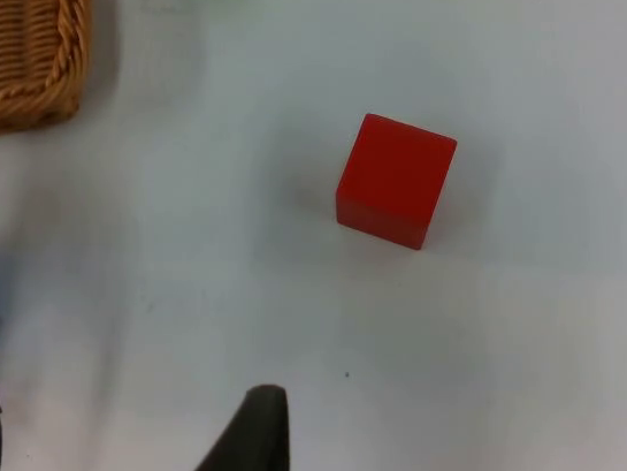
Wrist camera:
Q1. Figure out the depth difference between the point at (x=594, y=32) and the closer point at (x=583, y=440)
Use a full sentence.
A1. The additional distance from the camera to the point at (x=594, y=32), beyond the point at (x=583, y=440), is 3 inches.

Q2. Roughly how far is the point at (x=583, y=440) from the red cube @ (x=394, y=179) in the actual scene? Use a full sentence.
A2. A straight line from the point at (x=583, y=440) to the red cube @ (x=394, y=179) would be 6 inches long.

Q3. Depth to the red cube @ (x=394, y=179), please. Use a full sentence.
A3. The red cube @ (x=394, y=179) appears at a camera distance of 14 inches.

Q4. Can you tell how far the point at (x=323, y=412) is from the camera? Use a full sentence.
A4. Along the camera's viewing axis, the point at (x=323, y=412) is 14 inches out.

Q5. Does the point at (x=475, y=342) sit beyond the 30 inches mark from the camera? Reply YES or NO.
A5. NO

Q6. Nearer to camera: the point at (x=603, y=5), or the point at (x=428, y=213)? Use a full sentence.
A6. Between the point at (x=428, y=213) and the point at (x=603, y=5), the nearer to the camera turns out to be the point at (x=428, y=213).

